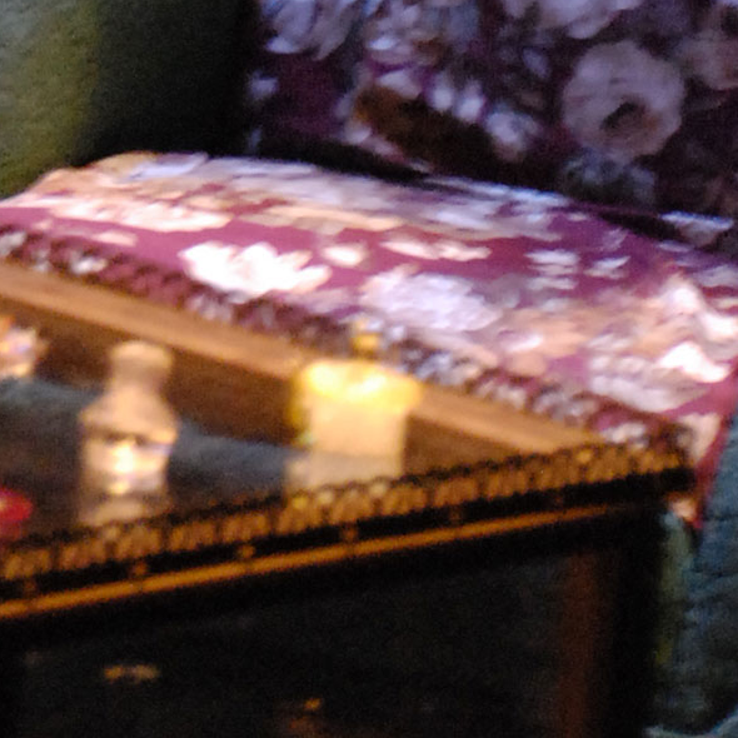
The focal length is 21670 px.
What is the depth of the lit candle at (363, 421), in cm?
964.6
